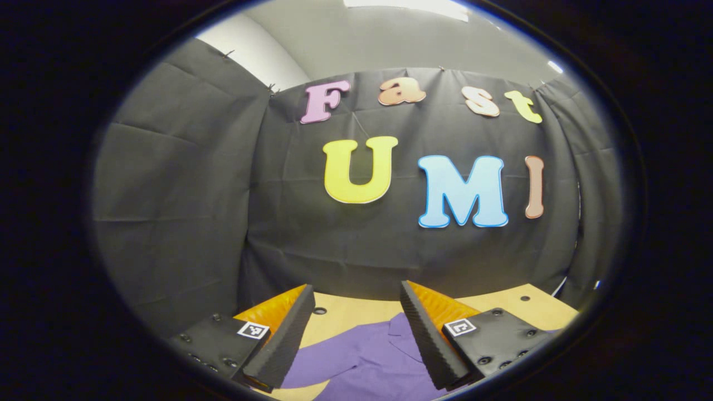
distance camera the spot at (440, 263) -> 633 millimeters or so.
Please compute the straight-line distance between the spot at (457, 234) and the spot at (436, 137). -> Best guess: 487 millimeters.
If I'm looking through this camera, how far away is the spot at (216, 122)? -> The depth is 739 millimeters.
